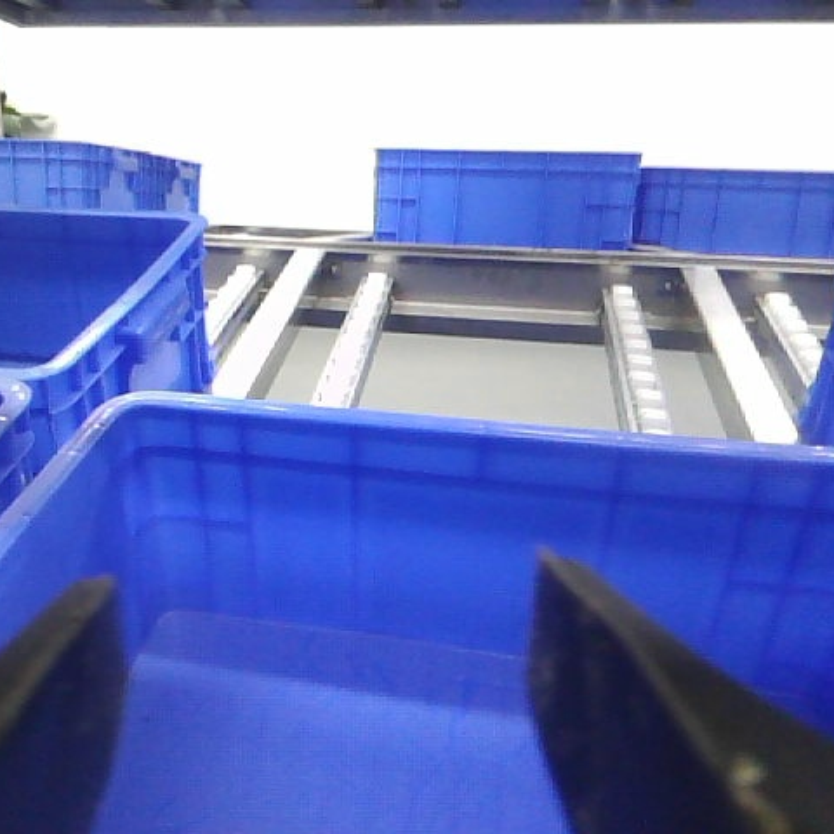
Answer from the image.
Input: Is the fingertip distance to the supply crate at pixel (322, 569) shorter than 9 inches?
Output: Nope.
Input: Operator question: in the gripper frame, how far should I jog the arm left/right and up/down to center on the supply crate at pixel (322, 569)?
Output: Right by 0.1 inches, then down by 8.2 inches.
